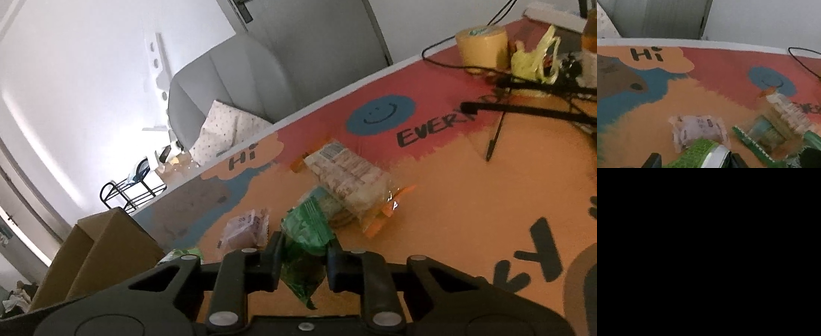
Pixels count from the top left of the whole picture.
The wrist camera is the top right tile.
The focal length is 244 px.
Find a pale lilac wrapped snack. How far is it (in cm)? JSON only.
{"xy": [698, 127], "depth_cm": 25.1}
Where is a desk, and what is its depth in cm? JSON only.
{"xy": [639, 124], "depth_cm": 27.1}
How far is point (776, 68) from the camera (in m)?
0.471
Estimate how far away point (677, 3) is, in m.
1.858
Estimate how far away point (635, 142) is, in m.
0.249
